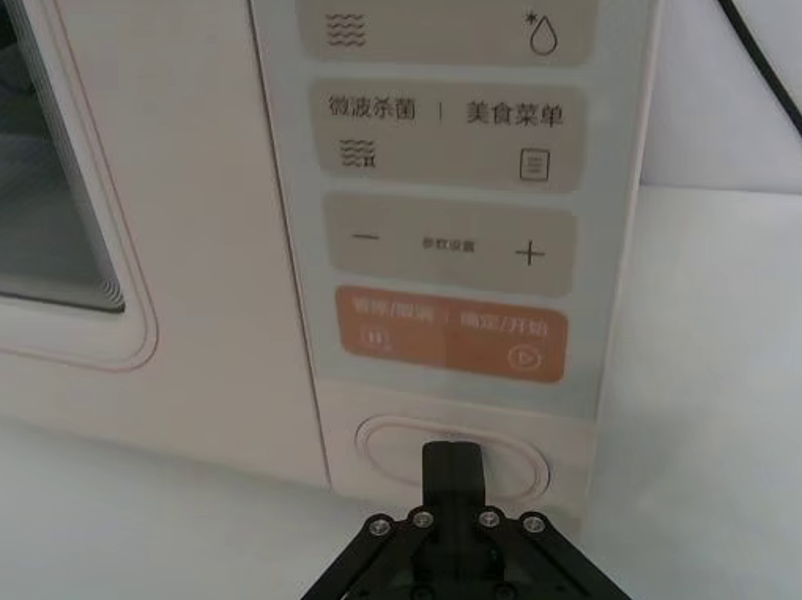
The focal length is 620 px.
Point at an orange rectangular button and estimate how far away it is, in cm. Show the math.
Location: (432, 331)
Endpoints: (339, 320), (565, 348)
Span in the image = sqrt((565 - 339)**2 + (348 - 320)**2) = 228 px
Actual span ~ 5.8 cm
Distance from the camera = focal length * actual span / span in the image = 620 * 5.8 / 228 = 15.8 cm
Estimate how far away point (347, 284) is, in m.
0.16
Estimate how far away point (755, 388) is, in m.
0.26
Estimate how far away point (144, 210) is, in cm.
16.4
